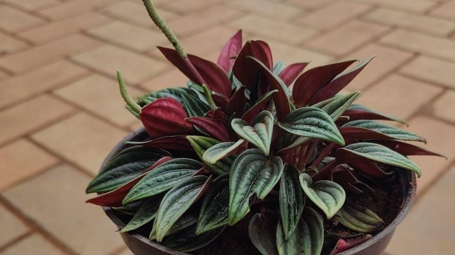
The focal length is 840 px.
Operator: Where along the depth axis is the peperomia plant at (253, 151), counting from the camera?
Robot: 16.3 in.
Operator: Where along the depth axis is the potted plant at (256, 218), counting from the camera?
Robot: 17.0 in.
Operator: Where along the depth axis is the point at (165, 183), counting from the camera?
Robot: 16.5 in.
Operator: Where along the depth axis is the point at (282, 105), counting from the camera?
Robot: 17.0 in.
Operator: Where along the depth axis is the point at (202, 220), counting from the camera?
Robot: 16.2 in.
